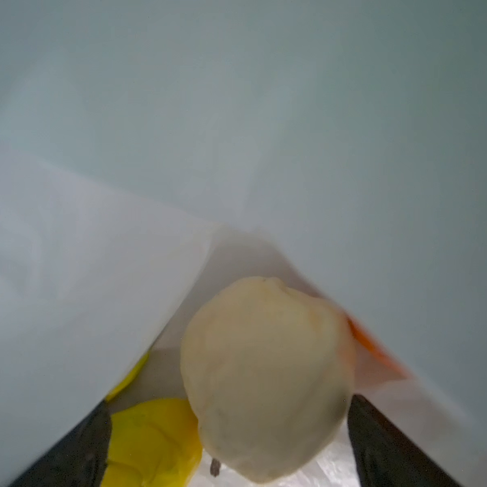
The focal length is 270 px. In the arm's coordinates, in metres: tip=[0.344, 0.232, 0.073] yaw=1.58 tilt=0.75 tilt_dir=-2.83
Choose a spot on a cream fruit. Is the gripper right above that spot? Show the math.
Cream fruit: at (264, 380)
Where the gripper would land: (225, 405)
Offset right in the picture ~ 0.014 m
Offset up in the picture ~ 0.008 m
Picture right, in the arm's axes = (cos(yaw), sin(yaw)) = (cos(1.58), sin(1.58)) = (-0.009, 1.000)
Picture up, in the arm's axes = (-sin(yaw), cos(yaw)) = (-1.000, -0.009)
Move = offset right * picture right + offset up * picture up = 0.014 * (-0.009, 1.000) + 0.008 * (-1.000, -0.009) = (-0.008, 0.014) m
New position = tip + move = (0.344, 0.232) + (-0.008, 0.014) = (0.336, 0.246) m
Length of the move = sqrt((-0.008)**2 + 0.014**2) = 0.016 m
Lined up (within 0.02 m)? 0.016 < 0.02, so yes
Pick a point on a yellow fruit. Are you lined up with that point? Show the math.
Yellow fruit: at (154, 439)
Where the gripper would land: (225, 405)
Offset right in the picture ~ -0.040 m
Offset up in the picture ~ -0.021 m
Picture right, in the arm's axes = (cos(yaw), sin(yaw)) = (cos(1.58), sin(1.58)) = (-0.009, 1.000)
Picture up, in the arm's axes = (-sin(yaw), cos(yaw)) = (-1.000, -0.009)
Move = offset right * picture right + offset up * picture up = -0.040 * (-0.009, 1.000) + (-0.021) * (-1.000, -0.009) = (0.021, -0.040) m
New position = tip + move = (0.344, 0.232) + (0.021, -0.040) = (0.365, 0.192) m
Length of the move = sqrt(0.021**2 + (-0.040)**2) = 0.045 m
Lined up (within 0.02 m)? 0.045 >= 0.02, so no
